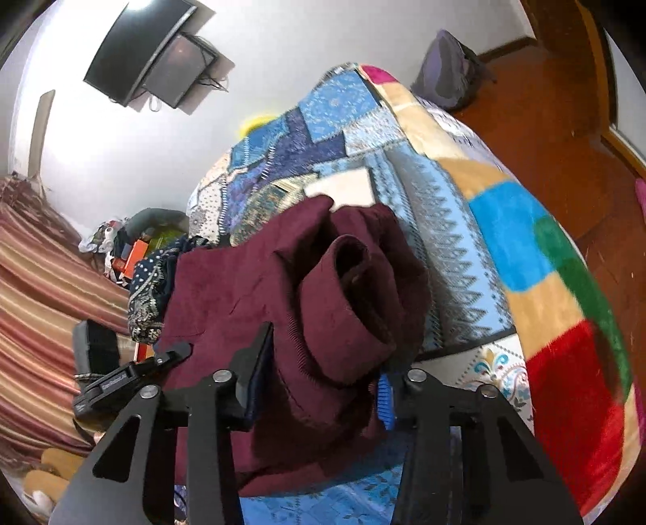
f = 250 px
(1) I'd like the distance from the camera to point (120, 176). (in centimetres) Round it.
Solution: About 131 cm
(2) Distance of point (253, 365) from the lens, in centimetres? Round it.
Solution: About 9 cm
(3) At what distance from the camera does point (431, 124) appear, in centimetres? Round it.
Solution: About 41 cm
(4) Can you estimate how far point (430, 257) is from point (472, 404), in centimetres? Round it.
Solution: About 15 cm
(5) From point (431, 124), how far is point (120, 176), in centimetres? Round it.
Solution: About 192 cm
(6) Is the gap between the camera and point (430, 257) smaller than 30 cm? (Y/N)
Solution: Y
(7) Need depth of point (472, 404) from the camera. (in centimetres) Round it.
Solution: About 6 cm
